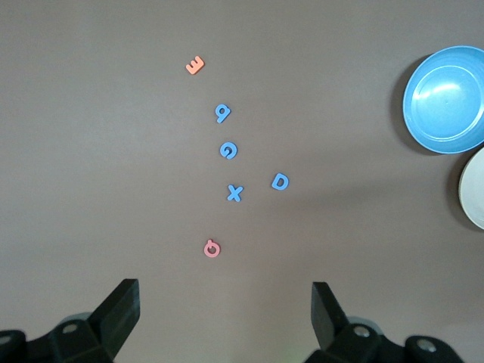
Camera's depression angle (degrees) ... 81°
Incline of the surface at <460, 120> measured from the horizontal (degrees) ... 1°
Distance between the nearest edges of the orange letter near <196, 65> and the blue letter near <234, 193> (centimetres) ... 22.5 centimeters
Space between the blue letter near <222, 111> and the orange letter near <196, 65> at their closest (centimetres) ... 7.4 centimeters
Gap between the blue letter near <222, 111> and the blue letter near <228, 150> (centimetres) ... 4.0 centimeters
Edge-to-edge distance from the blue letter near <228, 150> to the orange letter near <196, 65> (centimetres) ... 14.4 centimeters
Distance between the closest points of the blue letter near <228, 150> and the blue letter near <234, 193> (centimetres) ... 5.3 centimeters
